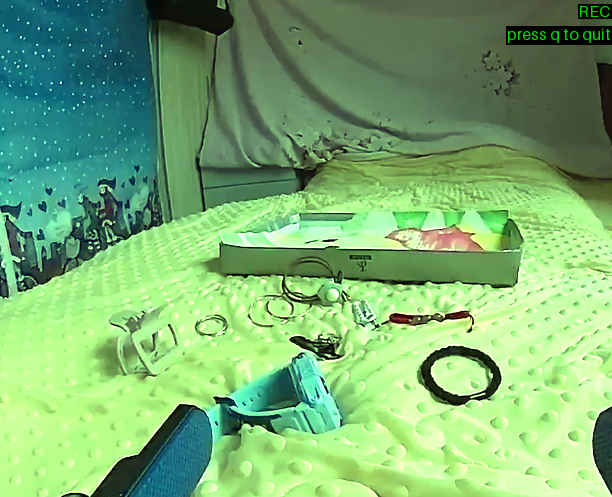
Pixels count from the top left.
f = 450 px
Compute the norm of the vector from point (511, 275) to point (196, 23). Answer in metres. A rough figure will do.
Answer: 1.60 m
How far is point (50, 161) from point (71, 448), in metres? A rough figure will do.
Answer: 1.01 m
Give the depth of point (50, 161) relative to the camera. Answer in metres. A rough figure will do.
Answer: 1.05 m
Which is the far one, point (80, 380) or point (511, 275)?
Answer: Point (511, 275)
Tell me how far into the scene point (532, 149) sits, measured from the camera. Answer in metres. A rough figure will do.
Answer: 1.44 m
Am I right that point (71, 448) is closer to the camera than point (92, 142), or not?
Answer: Yes
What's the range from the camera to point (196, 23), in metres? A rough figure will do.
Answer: 1.57 m
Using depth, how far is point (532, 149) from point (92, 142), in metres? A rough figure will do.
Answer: 1.44 m
